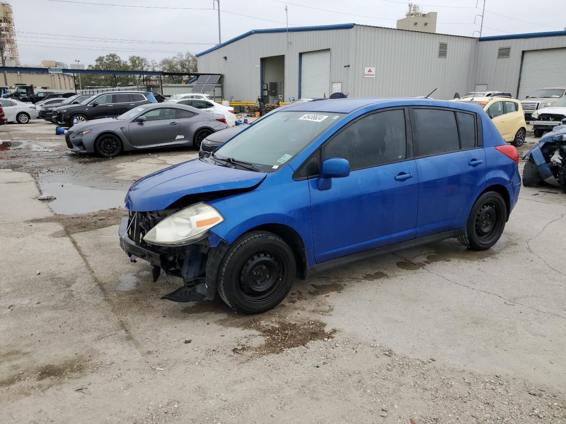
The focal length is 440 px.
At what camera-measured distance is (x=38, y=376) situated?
2943 millimetres

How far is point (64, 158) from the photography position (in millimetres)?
12391

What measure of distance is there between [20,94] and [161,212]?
4579 cm

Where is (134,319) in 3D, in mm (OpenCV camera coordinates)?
(-1240, 904, 3688)

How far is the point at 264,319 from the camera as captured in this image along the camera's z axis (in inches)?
145

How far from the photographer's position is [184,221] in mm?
3479

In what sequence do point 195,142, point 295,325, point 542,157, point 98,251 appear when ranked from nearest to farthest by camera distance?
point 295,325 → point 98,251 → point 542,157 → point 195,142

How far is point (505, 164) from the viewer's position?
5.18 m

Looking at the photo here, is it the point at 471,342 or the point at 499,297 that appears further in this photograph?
the point at 499,297

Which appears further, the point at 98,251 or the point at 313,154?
the point at 98,251

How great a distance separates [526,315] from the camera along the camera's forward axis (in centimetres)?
381

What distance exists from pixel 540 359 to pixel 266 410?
2.01m

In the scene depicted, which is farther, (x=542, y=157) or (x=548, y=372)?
(x=542, y=157)

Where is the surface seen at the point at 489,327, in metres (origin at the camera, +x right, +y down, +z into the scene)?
(1.69, 0.94, 3.60)

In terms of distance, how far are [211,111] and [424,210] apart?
1505 centimetres

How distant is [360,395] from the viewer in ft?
9.09

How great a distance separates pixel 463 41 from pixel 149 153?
1044 inches

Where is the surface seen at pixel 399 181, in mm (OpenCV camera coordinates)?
(1133, -295, 4289)

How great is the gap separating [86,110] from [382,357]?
19.6 meters

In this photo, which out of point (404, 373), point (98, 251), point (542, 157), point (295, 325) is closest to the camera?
point (404, 373)

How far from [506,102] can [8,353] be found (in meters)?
16.0

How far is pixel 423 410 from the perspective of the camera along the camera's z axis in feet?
8.66

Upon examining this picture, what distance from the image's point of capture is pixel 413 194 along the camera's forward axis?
4.40m
